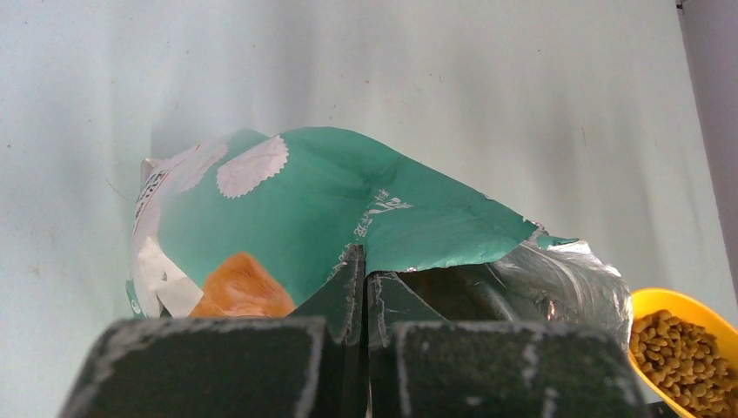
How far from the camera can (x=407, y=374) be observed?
3.3 centimetres

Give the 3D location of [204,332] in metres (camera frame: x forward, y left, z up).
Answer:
(0.034, 0.015, -0.011)

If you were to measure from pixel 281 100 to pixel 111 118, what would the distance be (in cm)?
18.5

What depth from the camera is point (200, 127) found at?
42.8 cm

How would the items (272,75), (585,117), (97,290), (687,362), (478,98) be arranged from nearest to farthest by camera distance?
(687,362) → (97,290) → (272,75) → (478,98) → (585,117)

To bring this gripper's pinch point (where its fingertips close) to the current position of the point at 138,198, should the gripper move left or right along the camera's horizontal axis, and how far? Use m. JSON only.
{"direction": "left", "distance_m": 0.232}

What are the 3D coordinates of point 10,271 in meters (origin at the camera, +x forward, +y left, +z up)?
(0.361, 0.351, -0.060)

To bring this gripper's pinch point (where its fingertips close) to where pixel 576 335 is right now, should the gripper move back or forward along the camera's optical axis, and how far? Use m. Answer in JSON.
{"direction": "back", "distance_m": 0.115}

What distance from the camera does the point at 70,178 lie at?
0.387 meters

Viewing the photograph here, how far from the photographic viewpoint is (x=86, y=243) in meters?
0.381

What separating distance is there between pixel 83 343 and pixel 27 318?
55 mm

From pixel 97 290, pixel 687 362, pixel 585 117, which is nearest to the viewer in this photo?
pixel 687 362

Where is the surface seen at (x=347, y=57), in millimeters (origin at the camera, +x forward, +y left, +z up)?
(488, 31, 198)

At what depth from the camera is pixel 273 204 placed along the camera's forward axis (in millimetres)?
175

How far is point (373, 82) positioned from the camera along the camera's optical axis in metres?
0.492

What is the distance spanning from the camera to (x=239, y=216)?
0.181m

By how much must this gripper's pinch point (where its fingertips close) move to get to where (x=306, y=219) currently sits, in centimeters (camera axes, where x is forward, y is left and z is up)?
(1.5, 2.7, 1.5)

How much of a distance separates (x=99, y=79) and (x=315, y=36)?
25.2 centimetres

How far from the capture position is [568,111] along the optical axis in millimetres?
565

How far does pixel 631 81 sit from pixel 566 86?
0.133 meters

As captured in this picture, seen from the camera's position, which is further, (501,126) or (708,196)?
(708,196)

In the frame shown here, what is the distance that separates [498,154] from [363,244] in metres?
0.433

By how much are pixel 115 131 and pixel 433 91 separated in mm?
388

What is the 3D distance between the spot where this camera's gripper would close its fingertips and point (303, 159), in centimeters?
6.5

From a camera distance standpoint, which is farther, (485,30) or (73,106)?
(485,30)

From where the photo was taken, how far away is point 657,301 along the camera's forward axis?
0.703 ft

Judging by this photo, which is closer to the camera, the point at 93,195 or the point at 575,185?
the point at 93,195
